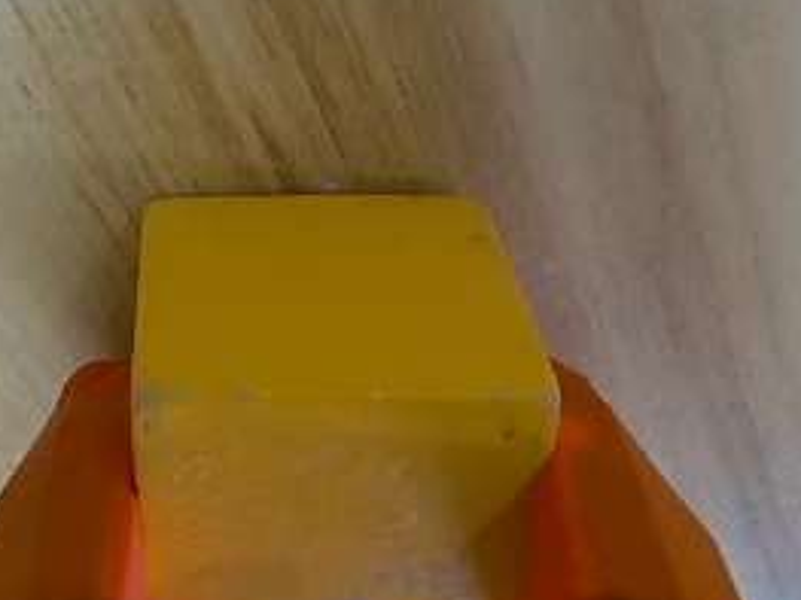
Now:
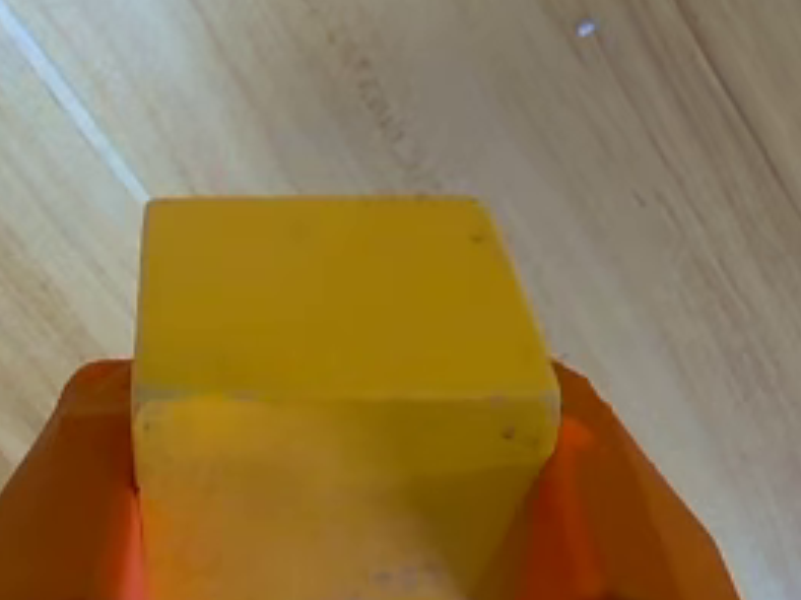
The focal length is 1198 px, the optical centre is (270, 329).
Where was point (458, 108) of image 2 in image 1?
hidden
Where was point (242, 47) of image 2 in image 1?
out of view
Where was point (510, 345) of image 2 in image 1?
moved
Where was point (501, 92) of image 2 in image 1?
hidden
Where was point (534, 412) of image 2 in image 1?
moved
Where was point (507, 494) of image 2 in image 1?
moved
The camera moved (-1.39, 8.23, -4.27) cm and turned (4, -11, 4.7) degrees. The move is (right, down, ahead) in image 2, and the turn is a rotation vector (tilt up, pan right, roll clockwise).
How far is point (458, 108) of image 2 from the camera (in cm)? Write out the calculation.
Match in image 1: hidden, so can't triangulate
Estimated depth ≈ 21.0 cm
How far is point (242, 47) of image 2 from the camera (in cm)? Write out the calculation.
Match in image 1: out of view, so can't triangulate
Estimated depth ≈ 20.6 cm
